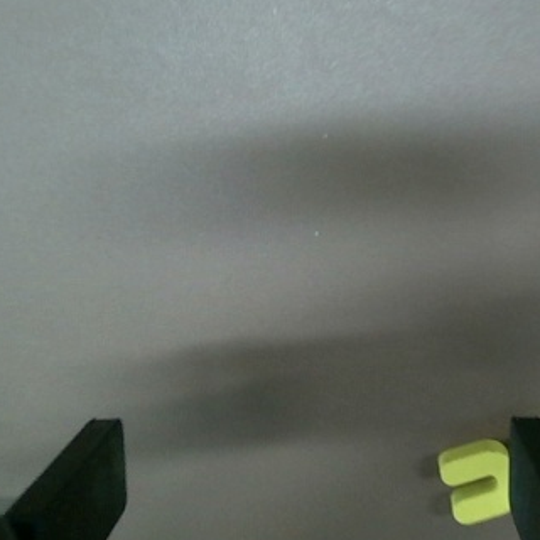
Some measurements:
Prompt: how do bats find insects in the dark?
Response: Most insect-eating bats use echolocation, making high-pitched calls and listening for the echoes.

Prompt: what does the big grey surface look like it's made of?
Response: It looks like smooth painted metal or plastic, though it's hard to tell which.

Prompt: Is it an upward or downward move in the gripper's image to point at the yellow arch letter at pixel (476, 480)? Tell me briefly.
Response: Down from the camera's view.

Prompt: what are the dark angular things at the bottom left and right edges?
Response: the gripper's fingers

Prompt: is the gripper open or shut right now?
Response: open

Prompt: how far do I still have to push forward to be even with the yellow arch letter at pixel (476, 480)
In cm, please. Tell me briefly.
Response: Approx. 4.9 centimeters.

